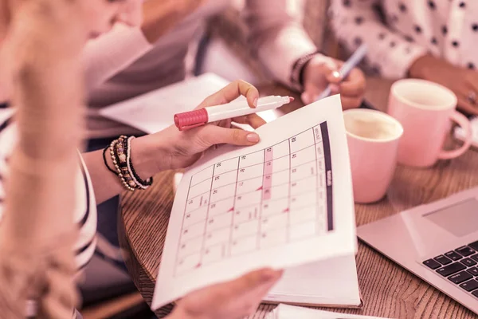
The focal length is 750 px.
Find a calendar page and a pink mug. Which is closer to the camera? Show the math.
Calendar page: at (262, 205), depth ≈ 72.9 cm
Pink mug: at (371, 151), depth ≈ 84.8 cm
Comparison: 72.9 < 84.8
Closer to the camera: calendar page
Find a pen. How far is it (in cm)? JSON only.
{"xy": [227, 112], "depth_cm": 82.7}
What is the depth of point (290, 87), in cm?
114.9
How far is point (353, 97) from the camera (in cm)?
104.0
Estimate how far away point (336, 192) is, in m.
0.700
